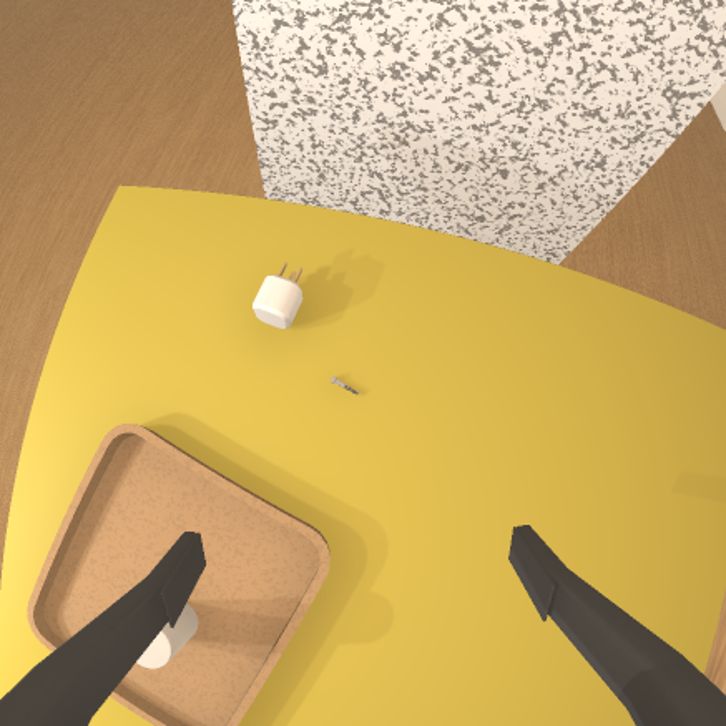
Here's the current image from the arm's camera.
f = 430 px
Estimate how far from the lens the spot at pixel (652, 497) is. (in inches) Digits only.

12.2

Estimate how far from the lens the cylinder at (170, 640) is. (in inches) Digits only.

7.9

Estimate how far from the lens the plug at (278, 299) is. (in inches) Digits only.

11.6

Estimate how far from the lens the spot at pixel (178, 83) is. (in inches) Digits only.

46.6

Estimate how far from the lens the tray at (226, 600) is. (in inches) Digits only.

10.3

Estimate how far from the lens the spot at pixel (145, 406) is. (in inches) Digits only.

11.7

